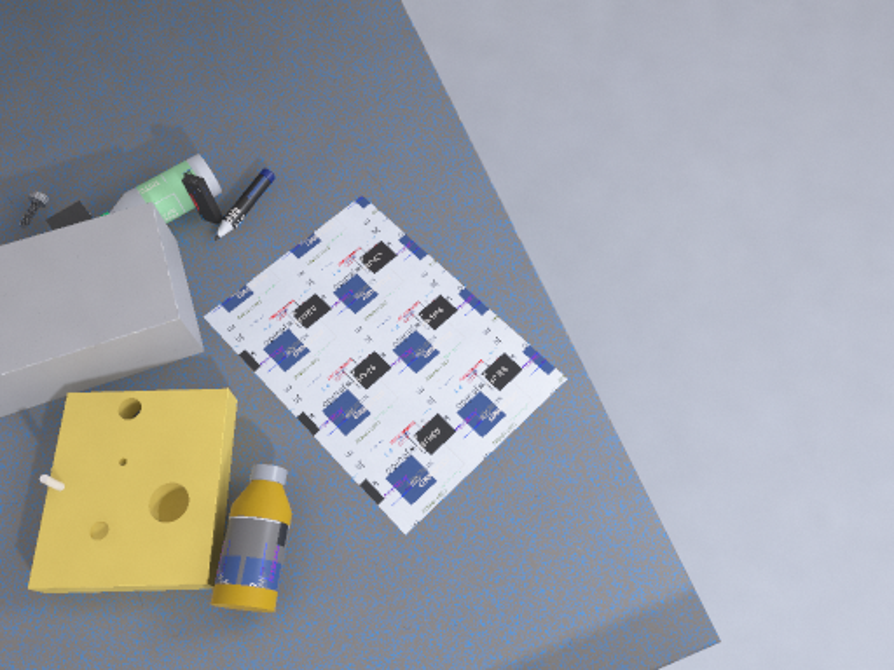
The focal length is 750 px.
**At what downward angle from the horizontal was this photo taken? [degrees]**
65

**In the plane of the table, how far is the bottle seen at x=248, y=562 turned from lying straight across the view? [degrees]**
85

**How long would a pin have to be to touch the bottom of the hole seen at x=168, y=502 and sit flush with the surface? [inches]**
0.9

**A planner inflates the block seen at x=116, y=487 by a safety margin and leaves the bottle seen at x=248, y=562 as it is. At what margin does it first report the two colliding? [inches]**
0.2

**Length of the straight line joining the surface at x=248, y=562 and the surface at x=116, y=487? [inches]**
5.7

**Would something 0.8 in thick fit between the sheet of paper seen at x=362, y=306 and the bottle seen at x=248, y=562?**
Yes.

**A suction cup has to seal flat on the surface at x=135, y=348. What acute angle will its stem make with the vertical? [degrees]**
90

